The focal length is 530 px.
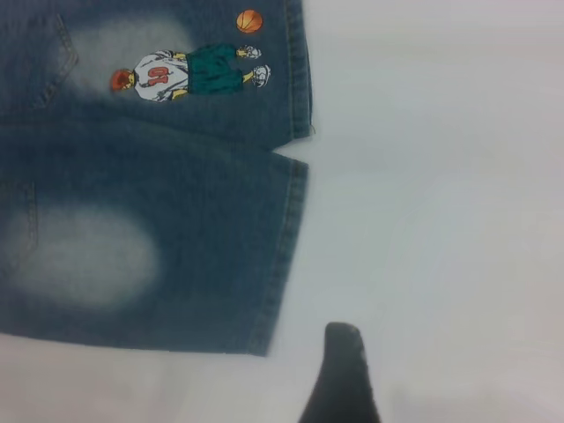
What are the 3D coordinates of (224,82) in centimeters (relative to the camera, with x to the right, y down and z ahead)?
(-5.5, -14.0, 55.9)

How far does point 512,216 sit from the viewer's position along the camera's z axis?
1.591ft

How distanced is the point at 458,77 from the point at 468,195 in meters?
0.123

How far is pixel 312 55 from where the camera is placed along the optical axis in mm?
556

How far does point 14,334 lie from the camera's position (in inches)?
19.72

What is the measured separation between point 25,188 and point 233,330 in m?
0.255

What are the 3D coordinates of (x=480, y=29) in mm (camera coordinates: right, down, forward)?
(205, -188, 544)

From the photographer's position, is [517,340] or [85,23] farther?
[85,23]

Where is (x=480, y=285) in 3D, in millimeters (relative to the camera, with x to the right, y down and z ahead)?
(177, 61, 470)

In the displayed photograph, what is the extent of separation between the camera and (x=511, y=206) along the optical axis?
48.7 cm

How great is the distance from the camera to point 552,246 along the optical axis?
1.553 ft

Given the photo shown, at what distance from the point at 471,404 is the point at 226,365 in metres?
0.207

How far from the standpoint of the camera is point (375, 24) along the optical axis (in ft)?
1.833

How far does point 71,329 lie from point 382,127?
349mm

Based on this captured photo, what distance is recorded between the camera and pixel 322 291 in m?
0.483

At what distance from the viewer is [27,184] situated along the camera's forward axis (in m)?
0.540

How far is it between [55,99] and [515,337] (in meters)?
0.506

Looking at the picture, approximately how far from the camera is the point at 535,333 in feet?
1.490

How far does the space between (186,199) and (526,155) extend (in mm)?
322
